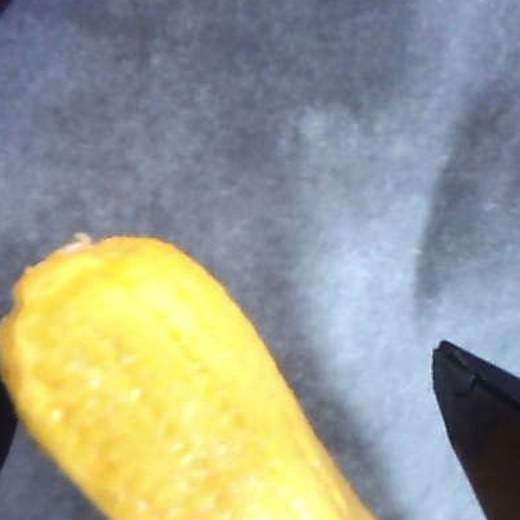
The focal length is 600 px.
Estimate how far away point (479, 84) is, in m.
0.147
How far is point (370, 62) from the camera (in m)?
0.141
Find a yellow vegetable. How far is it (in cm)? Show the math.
Pixel: (183, 428)
Edges: (85, 494), (279, 371)
Apparent size = sqrt((279 - 85)^2 + (494 - 371)^2) = 230 px
Physical size: about 4.3 cm
Depth = focal length * physical size / apparent size = 600 * 4.3 / 230 = 11.2 cm
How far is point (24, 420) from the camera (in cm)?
10.3
